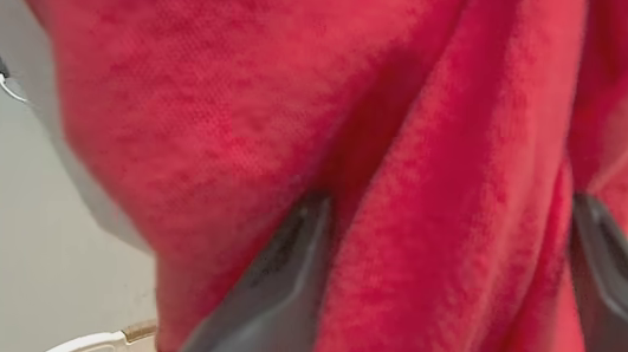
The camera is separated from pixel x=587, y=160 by 9.7 centimeters.
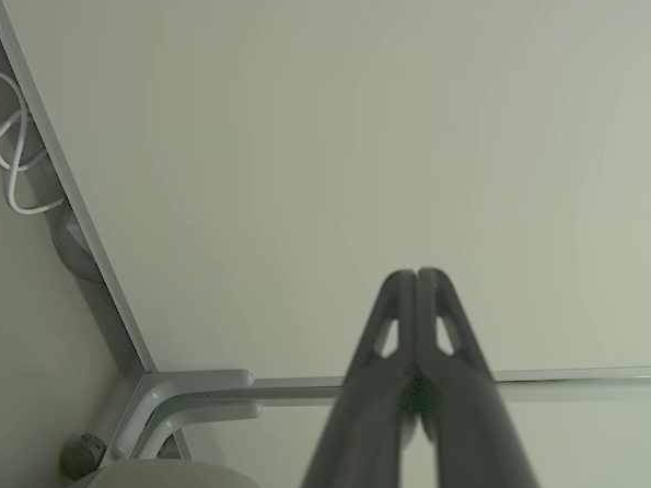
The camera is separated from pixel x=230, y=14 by 63.9 centimeters.
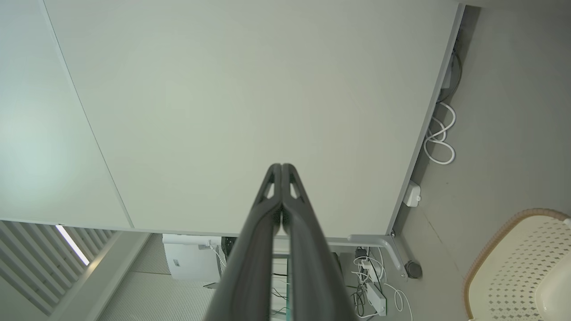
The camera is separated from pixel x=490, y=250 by 37.0 centimeters.
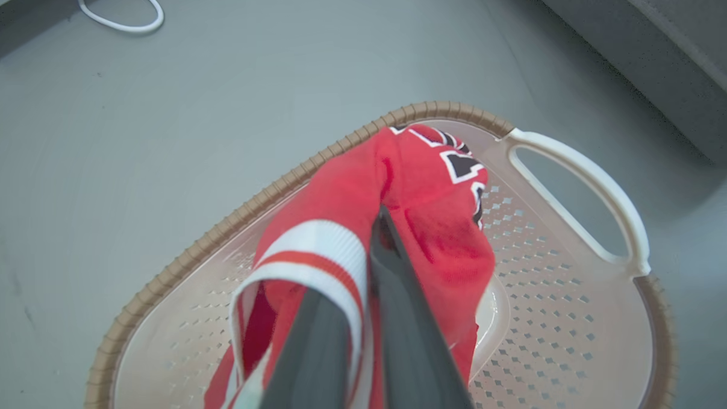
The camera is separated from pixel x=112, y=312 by 30.7 centimeters.
